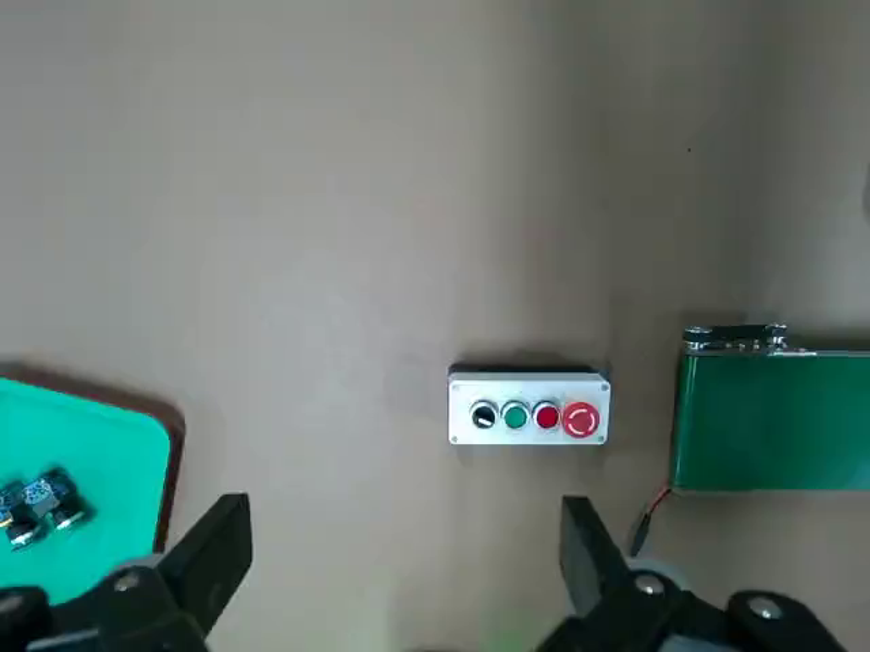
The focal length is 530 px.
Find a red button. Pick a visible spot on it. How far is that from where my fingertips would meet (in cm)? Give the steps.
Where the fingertips would meet: pixel (409, 504), depth ≈ 15.6 cm
Red button: pixel (581, 420), depth ≈ 54.3 cm
Forward = object depth − fingertip depth = 54.3 − 15.6 = 38.7 cm
Right of the fingertips ≈ 15.6 cm
Down from the fingertips ≈ 3.9 cm
Straight-line distance = √(forward² + right² + down²) = √(38.7² + 15.6² + 3.9²) = 41.9 cm
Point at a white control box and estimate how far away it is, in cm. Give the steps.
Pixel: (499, 408)
Opposite edges: (449, 408), (608, 408)
Size in the image = 608 − 449 = 159 px
Actual size ≈ 16.8 cm
Distance = focal length × actual size ÷ size in the image = 530 × 16.8 ÷ 159 = 56.0 cm
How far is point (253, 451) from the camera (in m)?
0.645
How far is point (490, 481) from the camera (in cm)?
64.8
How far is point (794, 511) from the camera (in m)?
0.650
